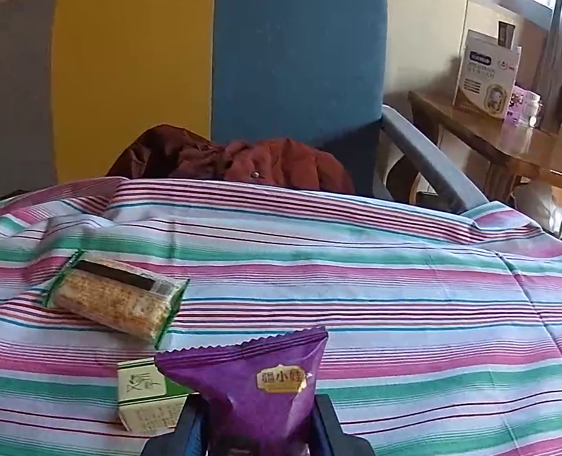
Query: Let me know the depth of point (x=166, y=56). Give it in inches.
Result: It's roughly 28.6 in from the lens.
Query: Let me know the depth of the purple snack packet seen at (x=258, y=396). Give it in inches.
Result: It's roughly 3.8 in from the lens.
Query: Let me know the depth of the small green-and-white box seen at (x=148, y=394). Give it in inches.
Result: It's roughly 6.6 in from the lens.
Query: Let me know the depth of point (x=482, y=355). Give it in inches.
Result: It's roughly 9.7 in from the lens.
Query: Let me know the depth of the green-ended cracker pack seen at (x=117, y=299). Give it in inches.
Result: It's roughly 9.2 in from the lens.
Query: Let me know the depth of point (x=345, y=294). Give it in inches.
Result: It's roughly 11.4 in from the lens.
